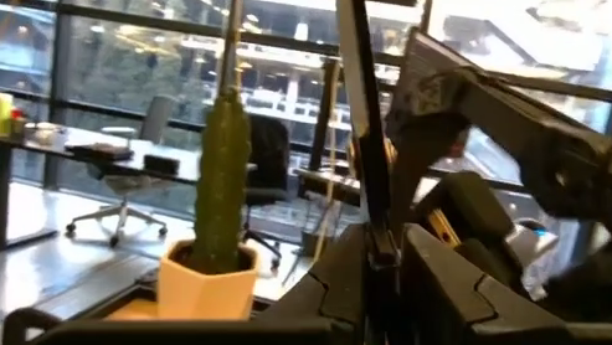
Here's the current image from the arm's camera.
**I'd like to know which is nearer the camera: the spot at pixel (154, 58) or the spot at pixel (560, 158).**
The spot at pixel (560, 158).

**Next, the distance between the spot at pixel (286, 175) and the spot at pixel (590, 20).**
2.61 m.

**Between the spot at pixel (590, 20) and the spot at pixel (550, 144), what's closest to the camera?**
The spot at pixel (550, 144).

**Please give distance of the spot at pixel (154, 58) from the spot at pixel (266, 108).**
1.10 m.

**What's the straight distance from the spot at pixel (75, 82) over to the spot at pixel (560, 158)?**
4.29 m.

